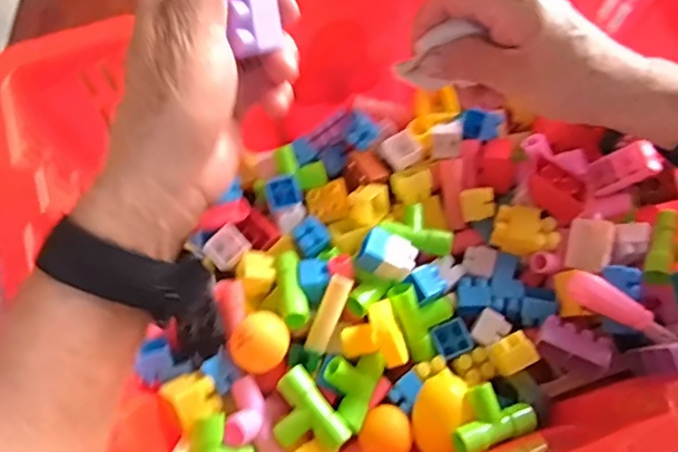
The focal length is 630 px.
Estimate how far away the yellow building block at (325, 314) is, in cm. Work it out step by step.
Opposite edges: (345, 275), (313, 353)
Physical size ≈ 6.1 cm
Size in the image = √((345 - 313)² + (353 - 275)²) = 84 px
Depth = focal length · physical size / size in the image = 630 · 6.1 / 84 = 45.8 cm
